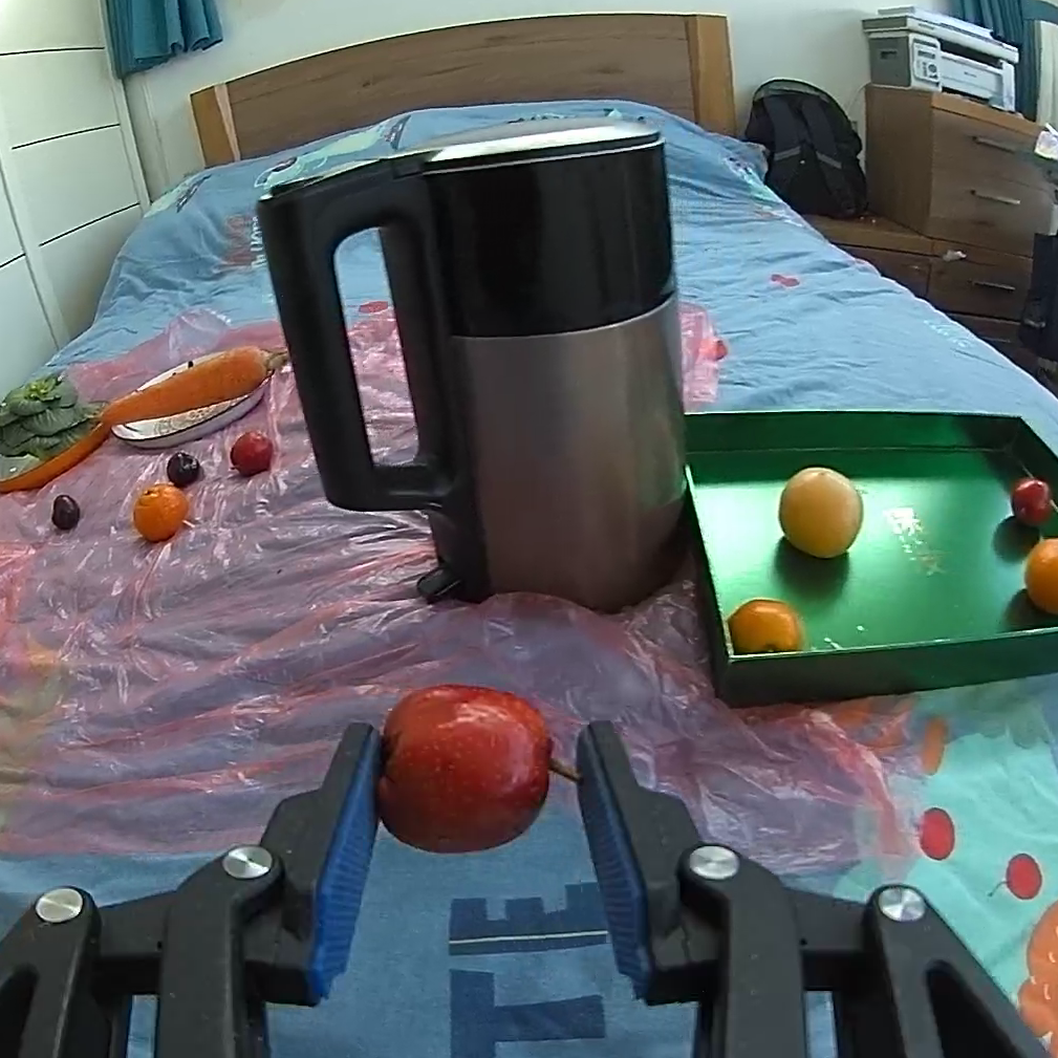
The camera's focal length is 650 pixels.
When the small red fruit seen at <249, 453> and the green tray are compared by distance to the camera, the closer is the green tray.
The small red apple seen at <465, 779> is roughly 28 millimetres across.
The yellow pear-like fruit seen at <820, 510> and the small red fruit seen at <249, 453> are 404 millimetres apart.
